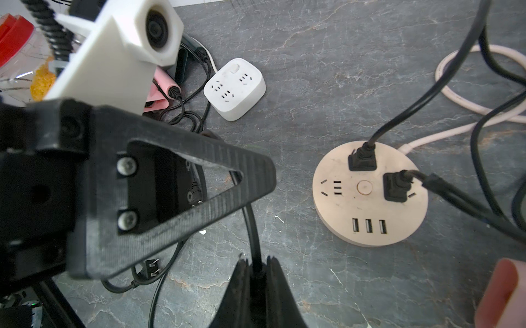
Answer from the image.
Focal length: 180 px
Ranking the objects by how close they appear to the image's bottom edge, closest first, does the black plug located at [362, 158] rank above the white square power strip?
Answer: yes
Moving the black plug and the white square power strip only sideways so that one eclipses the other as seen from the camera, which does the eclipsing, the white square power strip or the black plug?
Answer: the black plug
Would the black plug need a longer hook than the white square power strip to pull it in to the camera?
Answer: no
When a scanner sweeps this picture from top to bottom, does it reach the round beige socket hub later than the white square power strip?
Answer: yes
Dragging the mouse pointer from the black plug to the white square power strip in this image, which way would it move, left or right?
Answer: left
Suppose this photo were printed on window glass so it reads correctly from indoors. Seen from outdoors, is the round beige socket hub to the right or left of the white square power strip?
Answer: left
